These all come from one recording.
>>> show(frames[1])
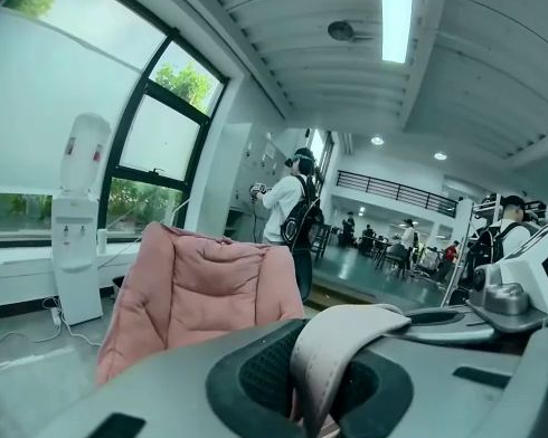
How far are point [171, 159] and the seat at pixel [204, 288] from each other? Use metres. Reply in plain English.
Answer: Approximately 1.79m.
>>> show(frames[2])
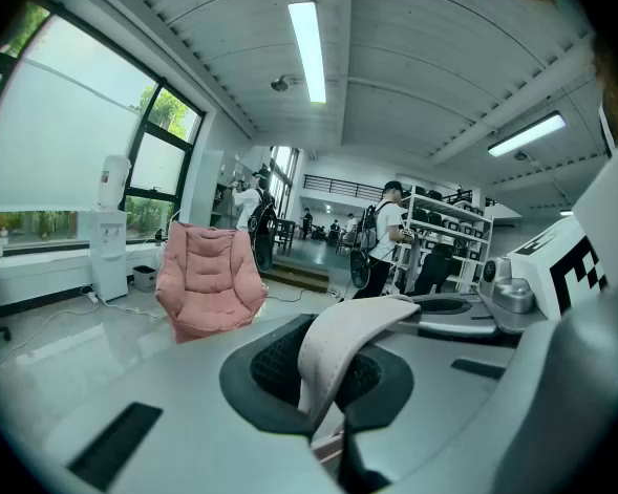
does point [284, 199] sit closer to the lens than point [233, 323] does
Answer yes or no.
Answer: no
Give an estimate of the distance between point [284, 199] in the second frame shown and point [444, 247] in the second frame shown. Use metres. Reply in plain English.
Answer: I'd say 4.09m.
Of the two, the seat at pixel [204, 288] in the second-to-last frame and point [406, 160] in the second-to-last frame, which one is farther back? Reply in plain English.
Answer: Point [406, 160] in the second-to-last frame sits farther back.
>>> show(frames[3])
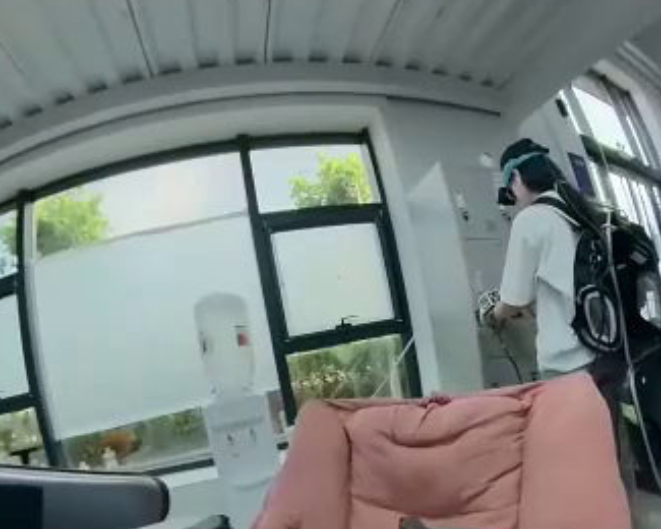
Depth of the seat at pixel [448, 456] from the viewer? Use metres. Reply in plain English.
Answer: That's 0.47m.
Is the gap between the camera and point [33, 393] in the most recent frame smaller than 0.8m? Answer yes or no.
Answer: no
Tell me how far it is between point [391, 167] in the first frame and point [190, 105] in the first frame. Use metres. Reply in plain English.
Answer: Approximately 4.23m.
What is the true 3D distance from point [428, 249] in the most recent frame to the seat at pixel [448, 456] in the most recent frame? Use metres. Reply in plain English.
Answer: About 1.57m.
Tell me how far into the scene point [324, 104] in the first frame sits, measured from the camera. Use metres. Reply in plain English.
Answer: It's about 2.48m away.
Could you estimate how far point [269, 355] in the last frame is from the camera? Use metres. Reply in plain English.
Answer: 1.96m.
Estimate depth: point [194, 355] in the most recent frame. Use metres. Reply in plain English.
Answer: 1.88m.
